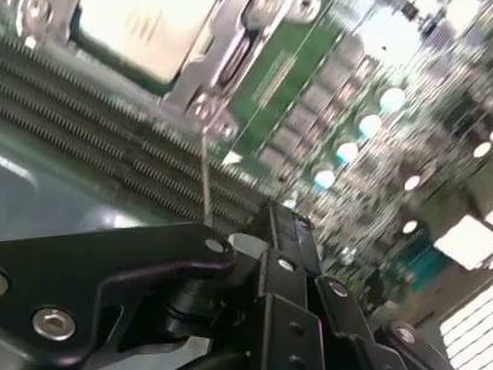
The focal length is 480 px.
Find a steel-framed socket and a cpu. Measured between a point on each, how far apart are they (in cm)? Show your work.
Steel-framed socket: at (241, 42), depth: about 17.4 cm
Cpu: at (145, 17), depth: about 16.9 cm
Difference across the image: about 3.5 cm
Depth difference = 17.4 - 16.9 = 0.5 cm
Distance = sqrt(difference across the image^2 + depth difference^2) = sqrt(3.5^2 + 0.5^2) = 3.5 cm
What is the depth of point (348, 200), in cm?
21.6
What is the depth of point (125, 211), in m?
0.230
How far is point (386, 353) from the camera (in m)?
0.097
